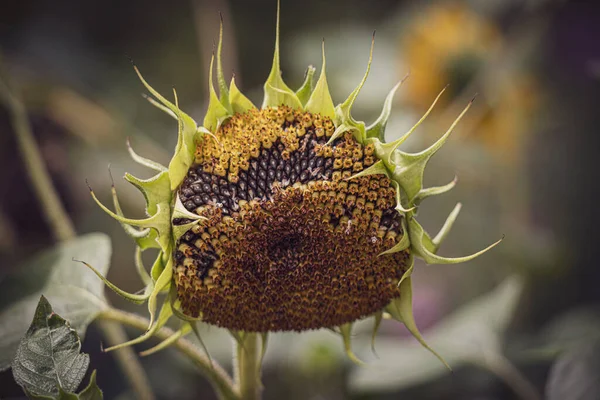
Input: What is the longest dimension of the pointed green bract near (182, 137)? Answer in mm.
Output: 53 mm
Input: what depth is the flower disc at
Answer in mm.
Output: 461 mm
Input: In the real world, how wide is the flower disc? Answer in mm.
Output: 110 mm
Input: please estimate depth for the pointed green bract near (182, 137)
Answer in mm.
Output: 460 mm
